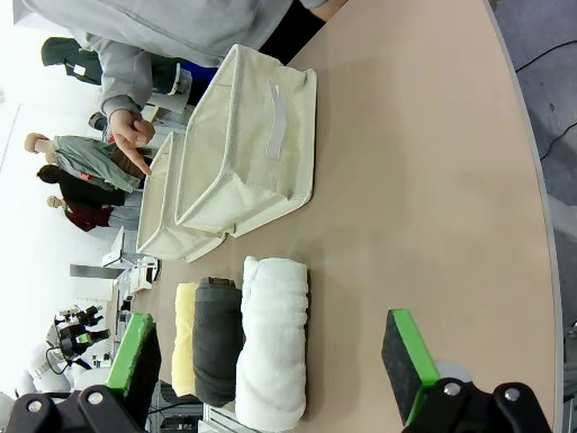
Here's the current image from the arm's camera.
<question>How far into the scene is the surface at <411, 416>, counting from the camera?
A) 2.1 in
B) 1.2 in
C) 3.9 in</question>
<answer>C</answer>
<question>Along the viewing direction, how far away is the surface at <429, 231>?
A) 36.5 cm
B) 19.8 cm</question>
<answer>A</answer>
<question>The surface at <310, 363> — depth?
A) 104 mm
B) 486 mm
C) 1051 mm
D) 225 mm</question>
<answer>B</answer>
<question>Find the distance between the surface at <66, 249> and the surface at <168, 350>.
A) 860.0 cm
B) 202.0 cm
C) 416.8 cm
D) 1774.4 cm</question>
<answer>C</answer>
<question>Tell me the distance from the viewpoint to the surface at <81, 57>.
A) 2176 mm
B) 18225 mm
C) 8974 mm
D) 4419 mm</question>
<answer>A</answer>
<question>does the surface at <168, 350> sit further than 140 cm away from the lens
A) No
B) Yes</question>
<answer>A</answer>
